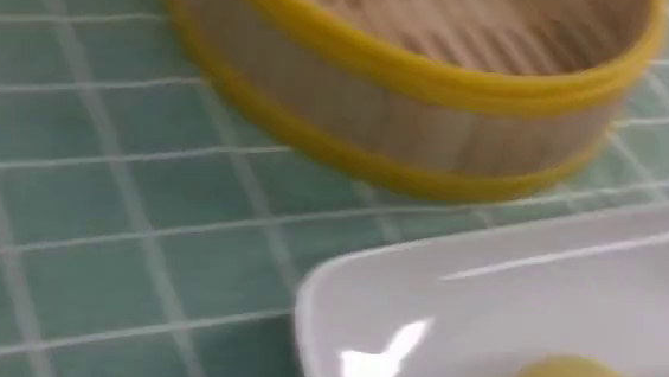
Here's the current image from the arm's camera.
Quick one: depth of pixel (658, 32), in inches? A rough figure will do. -> roughly 17 inches
How far is pixel (167, 136) from me, looking through this camera, in inches? A rough figure will do. -> roughly 17 inches
Estimate the real-world distance between pixel (191, 254) and pixel (27, 23). In inches, please. A rough figure will do. -> roughly 5 inches
In this picture, how far from the camera is pixel (212, 80), in inches? A rough figure will do. -> roughly 18 inches
Which is nearer to us in this shot, pixel (191, 254) or pixel (27, 23)? -> pixel (191, 254)
